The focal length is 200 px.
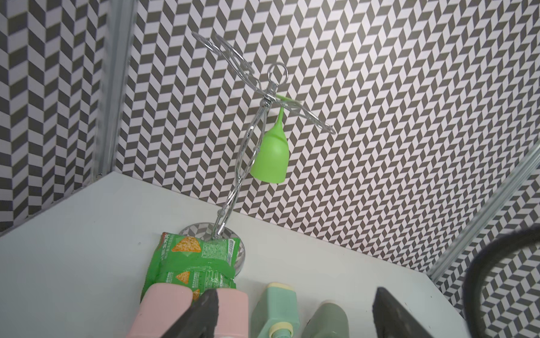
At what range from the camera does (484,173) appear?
0.608 metres

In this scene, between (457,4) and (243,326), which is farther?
(457,4)

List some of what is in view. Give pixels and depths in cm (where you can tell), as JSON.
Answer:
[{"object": "wire rack", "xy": [229, 202]}, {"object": "upturned green glass", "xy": [271, 155]}, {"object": "green snack bag", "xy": [194, 266], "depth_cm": 32.9}]

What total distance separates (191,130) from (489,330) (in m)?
1.078

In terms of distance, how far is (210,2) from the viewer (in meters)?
0.429

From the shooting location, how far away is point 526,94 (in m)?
0.519

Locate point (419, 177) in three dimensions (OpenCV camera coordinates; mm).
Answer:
(473, 25, 608)

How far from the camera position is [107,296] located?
30.6 cm

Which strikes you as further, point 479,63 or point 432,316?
point 432,316

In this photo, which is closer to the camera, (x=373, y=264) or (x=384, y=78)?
(x=384, y=78)

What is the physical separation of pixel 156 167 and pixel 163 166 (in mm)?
18

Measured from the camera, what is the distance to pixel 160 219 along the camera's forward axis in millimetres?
478

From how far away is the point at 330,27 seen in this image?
0.447m

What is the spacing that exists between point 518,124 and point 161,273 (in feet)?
3.188

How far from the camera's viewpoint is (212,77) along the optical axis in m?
0.489

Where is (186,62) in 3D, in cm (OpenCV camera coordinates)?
(-18.1, -21.8, 47.5)

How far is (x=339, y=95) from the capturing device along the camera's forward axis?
50.4 cm

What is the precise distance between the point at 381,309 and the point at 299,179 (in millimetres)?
528
